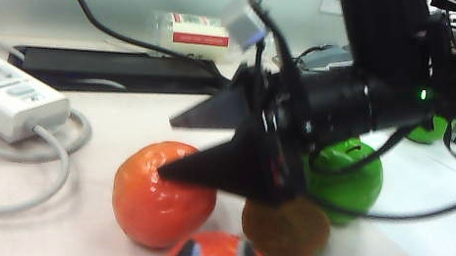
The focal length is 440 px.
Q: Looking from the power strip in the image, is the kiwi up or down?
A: down
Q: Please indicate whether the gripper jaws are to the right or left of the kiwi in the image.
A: left
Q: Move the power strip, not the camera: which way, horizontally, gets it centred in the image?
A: right
